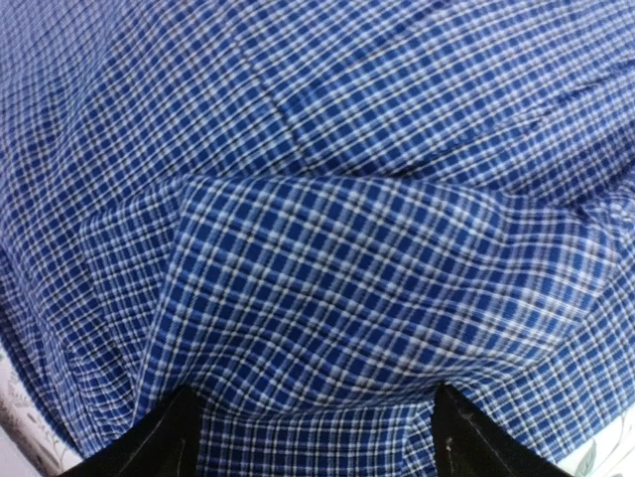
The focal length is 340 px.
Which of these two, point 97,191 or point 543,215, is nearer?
point 543,215

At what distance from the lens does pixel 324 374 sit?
0.306 ft

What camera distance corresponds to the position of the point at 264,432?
0.100 m

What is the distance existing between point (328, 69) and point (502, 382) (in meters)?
0.125

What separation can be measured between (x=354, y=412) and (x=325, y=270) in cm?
5.2

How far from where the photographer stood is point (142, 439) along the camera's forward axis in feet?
0.200

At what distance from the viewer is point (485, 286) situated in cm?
8.8

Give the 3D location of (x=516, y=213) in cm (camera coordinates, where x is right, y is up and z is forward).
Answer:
(6.2, 0.6, 9.1)

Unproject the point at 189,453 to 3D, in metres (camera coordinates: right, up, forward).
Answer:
(-0.038, -0.066, 0.082)

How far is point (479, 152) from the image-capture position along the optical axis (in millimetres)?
104

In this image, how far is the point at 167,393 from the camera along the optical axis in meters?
0.088

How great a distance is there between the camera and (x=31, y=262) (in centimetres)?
11.0

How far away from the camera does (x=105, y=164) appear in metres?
0.117

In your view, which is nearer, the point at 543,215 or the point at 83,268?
the point at 543,215

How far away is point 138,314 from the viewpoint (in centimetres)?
11.5

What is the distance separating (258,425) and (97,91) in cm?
14.4

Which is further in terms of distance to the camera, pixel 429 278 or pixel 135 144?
pixel 135 144

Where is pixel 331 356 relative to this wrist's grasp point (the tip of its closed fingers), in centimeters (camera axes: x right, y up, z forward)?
(0.5, 1.6, 0.0)

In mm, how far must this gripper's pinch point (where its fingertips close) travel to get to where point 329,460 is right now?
28

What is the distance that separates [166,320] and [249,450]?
5.5cm

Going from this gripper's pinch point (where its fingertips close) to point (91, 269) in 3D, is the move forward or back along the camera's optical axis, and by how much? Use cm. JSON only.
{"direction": "forward", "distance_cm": 2.1}

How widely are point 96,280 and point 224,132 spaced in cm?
7.7

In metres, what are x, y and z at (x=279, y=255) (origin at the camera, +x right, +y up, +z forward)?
(-0.009, -0.006, 0.090)

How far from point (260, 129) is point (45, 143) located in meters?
0.102

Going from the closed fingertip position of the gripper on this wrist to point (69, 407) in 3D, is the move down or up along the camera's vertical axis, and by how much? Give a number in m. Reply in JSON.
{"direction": "down", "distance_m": 0.032}
